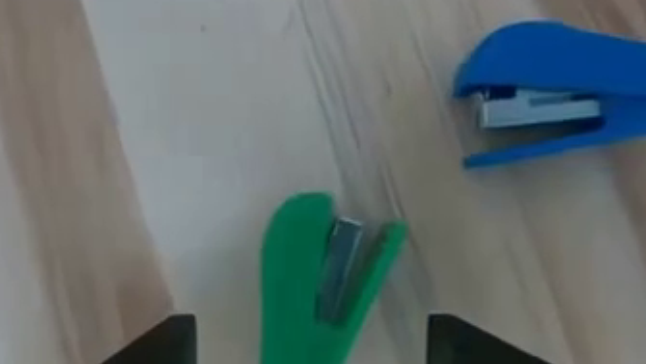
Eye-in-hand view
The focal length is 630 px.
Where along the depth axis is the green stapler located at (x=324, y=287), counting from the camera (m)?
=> 0.120
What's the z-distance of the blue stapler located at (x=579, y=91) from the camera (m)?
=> 0.119
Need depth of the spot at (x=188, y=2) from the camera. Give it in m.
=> 0.138
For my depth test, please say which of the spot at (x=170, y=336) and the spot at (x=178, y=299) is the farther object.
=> spot at (x=178, y=299)
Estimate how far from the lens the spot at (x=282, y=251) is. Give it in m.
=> 0.120
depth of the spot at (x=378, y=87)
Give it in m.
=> 0.135
